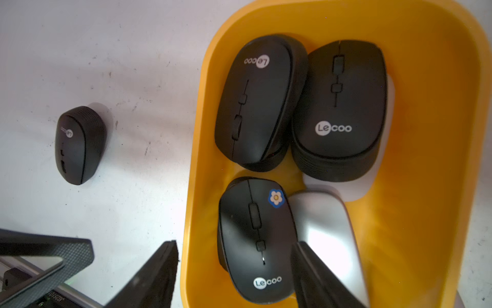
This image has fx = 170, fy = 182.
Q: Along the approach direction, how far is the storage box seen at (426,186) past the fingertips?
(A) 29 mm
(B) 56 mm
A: (A)
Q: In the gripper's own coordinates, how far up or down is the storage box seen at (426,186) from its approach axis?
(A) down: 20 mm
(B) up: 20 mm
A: (B)
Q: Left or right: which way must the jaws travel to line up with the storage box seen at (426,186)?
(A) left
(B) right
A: (B)
